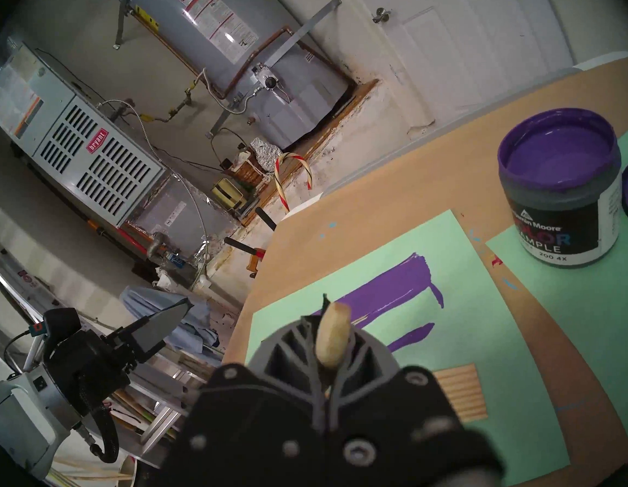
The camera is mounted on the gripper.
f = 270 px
**Question:** Is the spot at [247, 337] nearer to the camera than the spot at [507, 157], or the other way round?
**Answer:** spot at [507, 157]

**Question:** Is the paint at [558, 195] nearer to the camera than the spot at [116, 377], or the other way round?
**Answer:** paint at [558, 195]

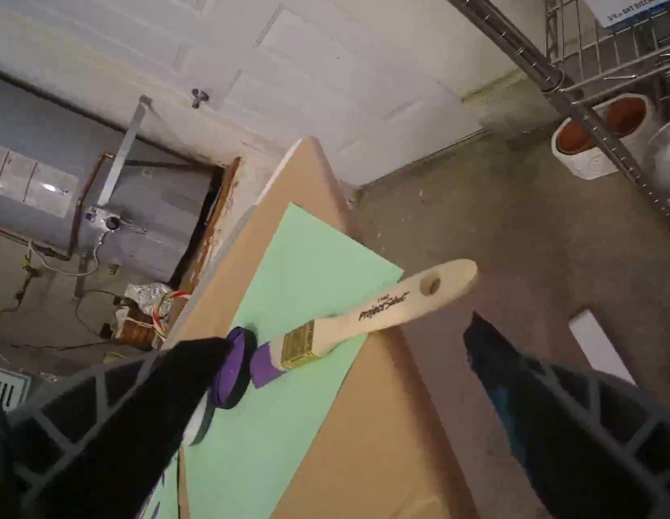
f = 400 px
**Question:** Is the brush at [368, 313] nearer to the camera than the spot at [168, 20], or the other way round?
**Answer:** brush at [368, 313]

**Question:** Is the spot at [298, 290] nearer to the camera than the spot at [584, 136], or the other way round?
**Answer:** spot at [298, 290]

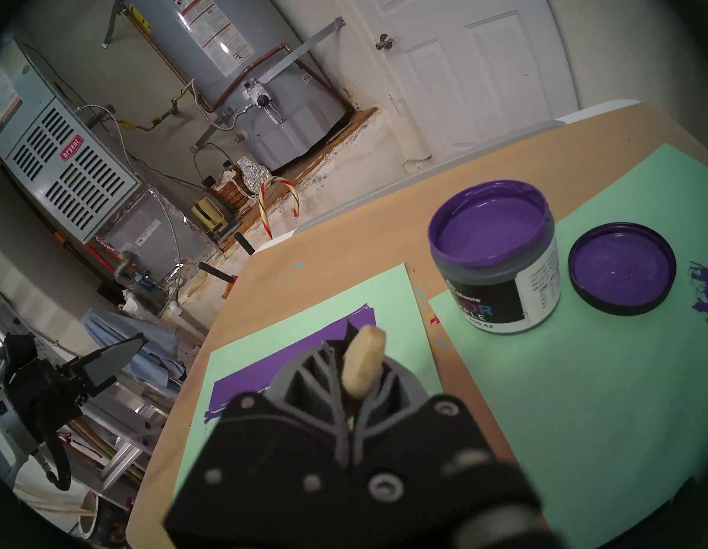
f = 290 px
**Question:** Is the spot at [529, 441] nearer to the camera than the paint at [491, 225], or the other way round?
**Answer:** spot at [529, 441]

**Question:** Is the spot at [197, 165] nearer to the camera than the spot at [434, 368], or the other way round?
**Answer:** spot at [434, 368]

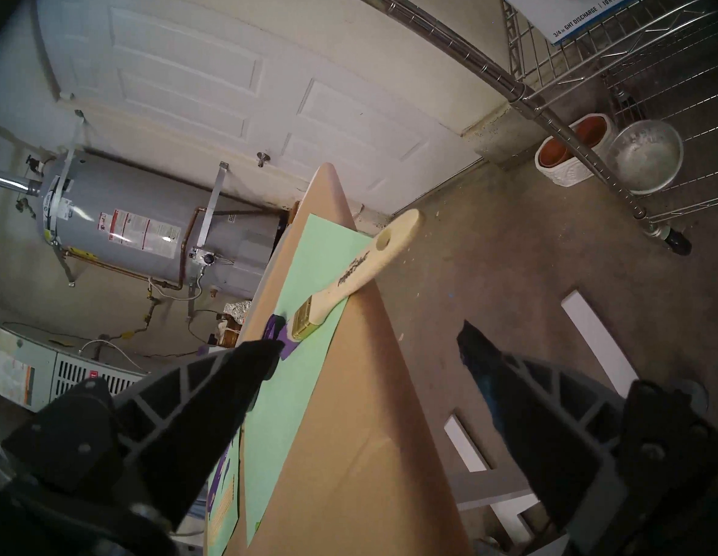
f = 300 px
**Question:** Is the pale-handled flat paintbrush at [357, 275] nearer to the camera than the spot at [439, 270], or the other way round?
**Answer:** pale-handled flat paintbrush at [357, 275]

**Question:** Is the spot at [402, 502] nearer to the camera than the spot at [481, 449], or the other way round?
**Answer:** spot at [402, 502]

